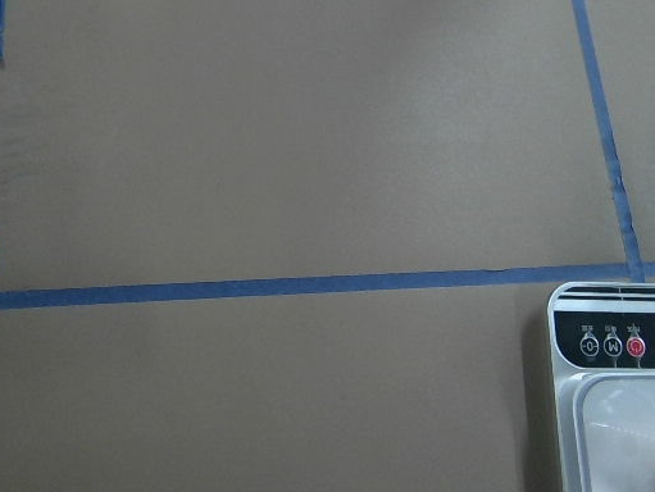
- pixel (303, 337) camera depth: 13.8 in.
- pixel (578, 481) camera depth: 12.5 in.
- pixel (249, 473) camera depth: 12.9 in.
